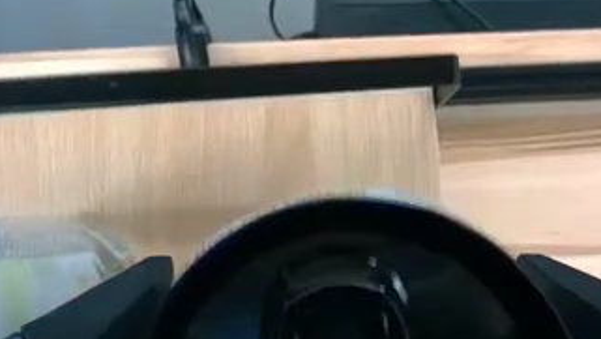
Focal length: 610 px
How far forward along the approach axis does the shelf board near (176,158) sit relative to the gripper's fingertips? 12.3 centimetres
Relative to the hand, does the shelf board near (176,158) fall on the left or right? left
